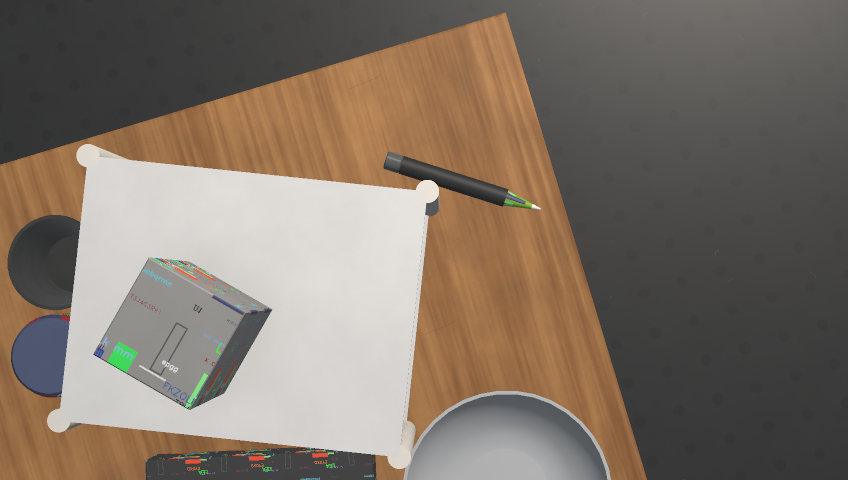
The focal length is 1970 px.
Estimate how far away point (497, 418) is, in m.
1.738
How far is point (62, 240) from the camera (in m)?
1.757
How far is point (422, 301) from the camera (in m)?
1.756
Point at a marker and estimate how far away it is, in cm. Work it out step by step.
Location: (454, 181)
Edge pixels: (385, 159), (539, 208)
Apparent size = sqrt((539 - 385)**2 + (208 - 159)**2) = 162 px
Physical size ~ 14.4 cm
Distance = focal length * physical size / apparent size = 1970 * 14.4 / 162 = 175.1 cm
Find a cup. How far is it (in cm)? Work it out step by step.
Location: (45, 261)
Edge pixels: (36, 306), (46, 216)
Apparent size = sqrt((46 - 36)**2 + (306 - 216)**2) = 91 px
Physical size ~ 7.7 cm
Distance = focal length * physical size / apparent size = 1970 * 7.7 / 91 = 166.7 cm
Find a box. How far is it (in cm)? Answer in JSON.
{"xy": [182, 331], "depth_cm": 127.4}
